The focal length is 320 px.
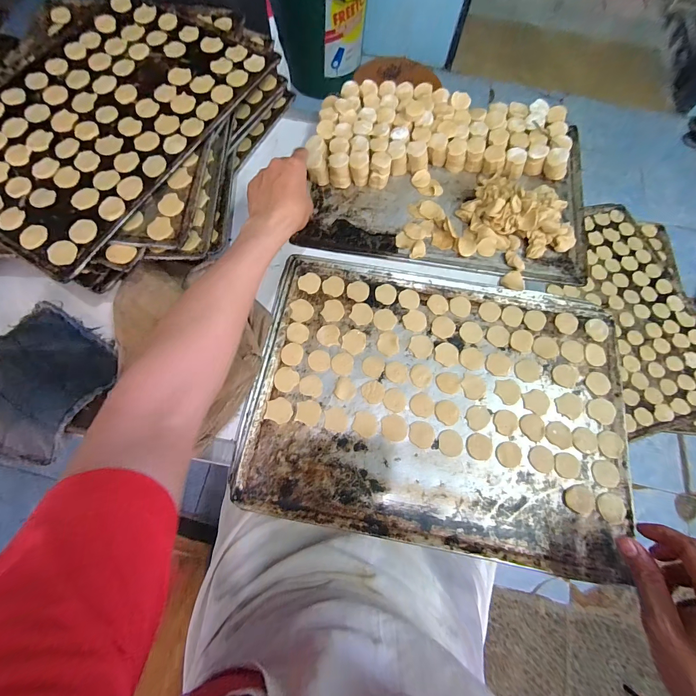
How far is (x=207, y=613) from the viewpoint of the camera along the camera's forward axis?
17.26 inches

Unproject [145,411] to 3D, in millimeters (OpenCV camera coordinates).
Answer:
(-163, 51, 261)

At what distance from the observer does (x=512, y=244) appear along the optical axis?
50.5 cm

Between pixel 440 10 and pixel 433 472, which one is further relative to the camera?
pixel 440 10

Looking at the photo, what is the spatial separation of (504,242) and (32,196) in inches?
25.67

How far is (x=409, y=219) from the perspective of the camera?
524 mm

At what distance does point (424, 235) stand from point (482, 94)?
1826 mm

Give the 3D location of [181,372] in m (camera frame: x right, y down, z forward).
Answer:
(-0.148, 0.021, 0.290)

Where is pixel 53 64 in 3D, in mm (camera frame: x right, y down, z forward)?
(-444, -427, 490)

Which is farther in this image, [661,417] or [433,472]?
[661,417]

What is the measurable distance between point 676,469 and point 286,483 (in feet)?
5.053

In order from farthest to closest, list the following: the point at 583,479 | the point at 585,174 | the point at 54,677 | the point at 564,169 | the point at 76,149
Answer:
the point at 585,174 > the point at 564,169 > the point at 76,149 > the point at 583,479 > the point at 54,677

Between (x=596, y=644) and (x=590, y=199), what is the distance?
1874 mm

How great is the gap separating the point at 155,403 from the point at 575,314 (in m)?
0.521

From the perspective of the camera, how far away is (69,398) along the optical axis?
0.393m

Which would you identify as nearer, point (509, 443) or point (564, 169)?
point (509, 443)

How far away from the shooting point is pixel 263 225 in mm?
366

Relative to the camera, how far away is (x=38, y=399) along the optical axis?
1.296 ft

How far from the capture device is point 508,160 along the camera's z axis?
0.524 m

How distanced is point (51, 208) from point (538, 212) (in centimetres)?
66.3

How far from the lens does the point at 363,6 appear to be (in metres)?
1.395

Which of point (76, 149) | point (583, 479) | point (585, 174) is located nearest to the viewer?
point (583, 479)

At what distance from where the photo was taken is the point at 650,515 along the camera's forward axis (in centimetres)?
115.1
